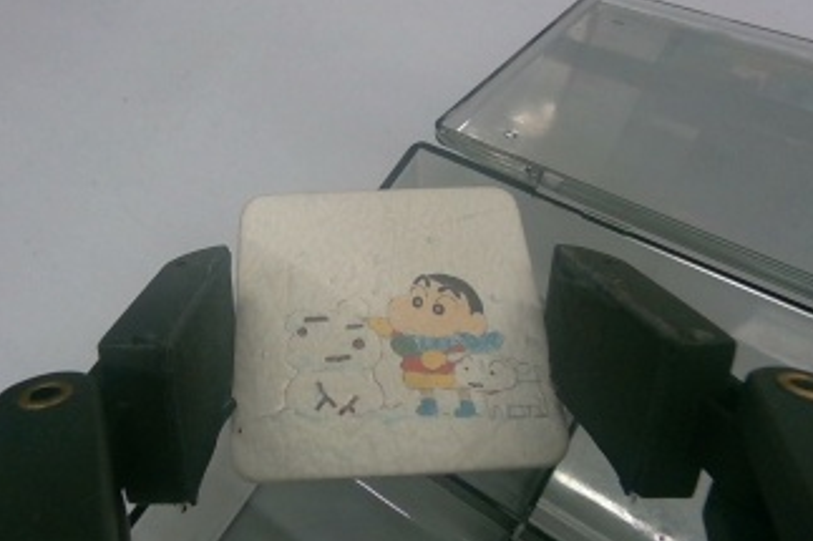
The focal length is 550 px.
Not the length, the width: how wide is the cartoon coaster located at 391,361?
5.0 centimeters

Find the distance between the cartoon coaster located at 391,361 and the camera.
8.7 centimeters

